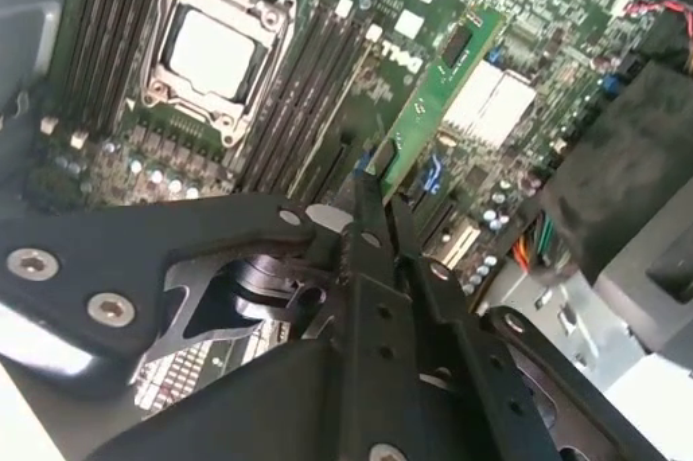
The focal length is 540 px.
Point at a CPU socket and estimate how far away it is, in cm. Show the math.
Pixel: (218, 49)
Edges: (157, 17), (274, 78)
Span in the image = sqrt((274 - 157)^2 + (78 - 17)^2) = 132 px
Physical span ≈ 7.6 cm
Depth = focal length * physical span / span in the image = 540 * 7.6 / 132 = 31.1 cm
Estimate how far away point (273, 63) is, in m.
0.320
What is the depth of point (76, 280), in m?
0.076
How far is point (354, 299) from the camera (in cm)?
9.6
